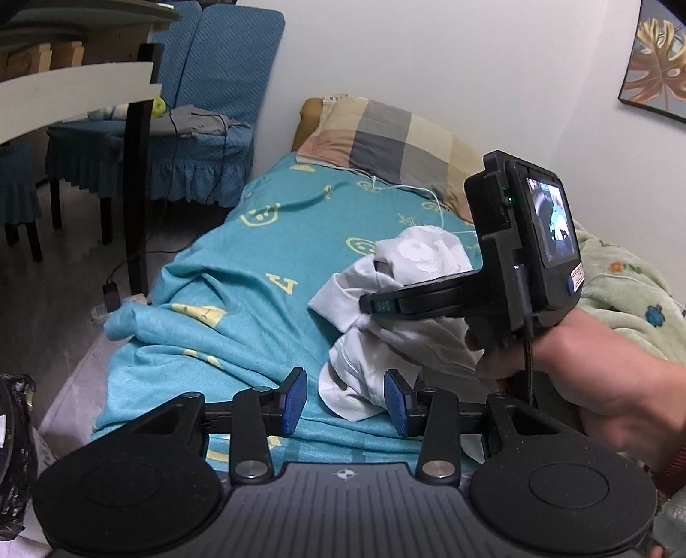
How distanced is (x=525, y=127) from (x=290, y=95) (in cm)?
103.3

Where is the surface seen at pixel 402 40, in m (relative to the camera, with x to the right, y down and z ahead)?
(0.222, -1.022, 0.941)

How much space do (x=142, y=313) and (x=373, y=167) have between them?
2.733 feet

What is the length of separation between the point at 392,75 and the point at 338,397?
1.255 metres

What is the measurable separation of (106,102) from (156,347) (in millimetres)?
461

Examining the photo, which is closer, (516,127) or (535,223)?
(535,223)

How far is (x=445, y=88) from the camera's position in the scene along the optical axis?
1.048 metres

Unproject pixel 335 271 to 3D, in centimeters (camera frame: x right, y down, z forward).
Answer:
(-1.6, -4.0, 45.9)

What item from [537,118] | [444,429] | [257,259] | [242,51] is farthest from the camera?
[537,118]

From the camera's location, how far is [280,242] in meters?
0.477

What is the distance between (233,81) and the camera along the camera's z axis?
990 millimetres

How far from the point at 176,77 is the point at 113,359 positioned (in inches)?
47.70

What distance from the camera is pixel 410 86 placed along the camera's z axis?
105.4 centimetres

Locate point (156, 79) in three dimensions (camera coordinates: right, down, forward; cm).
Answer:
(-40.6, -47.0, 47.0)

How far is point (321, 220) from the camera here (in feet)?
1.910

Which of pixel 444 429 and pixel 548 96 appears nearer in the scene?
pixel 444 429

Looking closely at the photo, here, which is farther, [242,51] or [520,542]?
[242,51]

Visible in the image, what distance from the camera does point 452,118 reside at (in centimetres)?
112.0

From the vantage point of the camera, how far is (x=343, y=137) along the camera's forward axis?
934 mm

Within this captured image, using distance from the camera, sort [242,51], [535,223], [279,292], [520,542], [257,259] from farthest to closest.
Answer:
[242,51]
[257,259]
[279,292]
[535,223]
[520,542]

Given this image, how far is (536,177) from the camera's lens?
0.144m

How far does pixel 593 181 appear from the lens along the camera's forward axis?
92.6 centimetres

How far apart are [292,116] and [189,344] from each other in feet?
3.870
